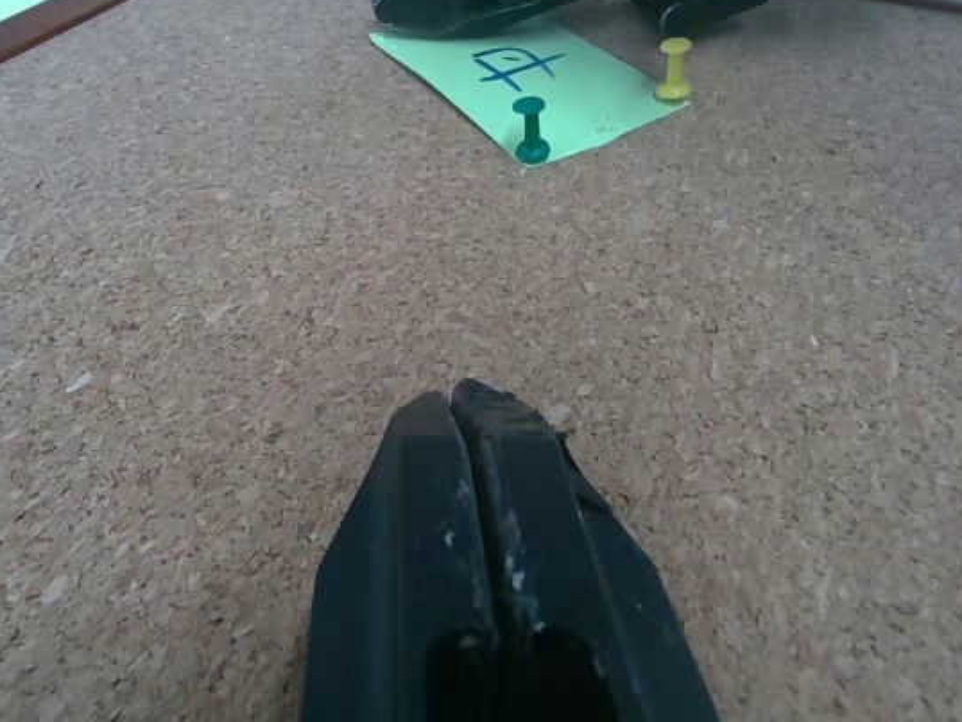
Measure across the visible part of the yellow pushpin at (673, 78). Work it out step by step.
Physical span ≈ 1.4 cm
Endpoints: (673, 38), (673, 101)
Span in the image = 101 - 38 = 63 px
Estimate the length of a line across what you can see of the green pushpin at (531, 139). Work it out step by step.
Physical span ≈ 1.4 cm
Endpoints: (528, 97), (533, 163)
Span in the image = √((533 - 528)² + (163 - 97)²) = 66 px
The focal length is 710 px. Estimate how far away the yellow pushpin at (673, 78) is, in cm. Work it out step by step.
Distance from the camera = focal length · physical span / span in the image = 710 · 1.4 / 63 = 15.8 cm
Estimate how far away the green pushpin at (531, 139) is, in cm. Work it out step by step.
Distance from the camera = focal length · physical span / span in the image = 710 · 1.4 / 66 = 15.1 cm
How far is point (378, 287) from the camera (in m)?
0.13
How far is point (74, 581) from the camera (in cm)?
9.2
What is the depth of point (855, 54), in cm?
18.7
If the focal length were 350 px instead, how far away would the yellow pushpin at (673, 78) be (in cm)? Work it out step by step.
Distance from the camera = focal length · physical span / span in the image = 350 · 1.4 / 63 = 7.8 cm
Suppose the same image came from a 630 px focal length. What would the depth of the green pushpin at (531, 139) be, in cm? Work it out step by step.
Distance from the camera = focal length · physical span / span in the image = 630 · 1.4 / 66 = 13.4 cm
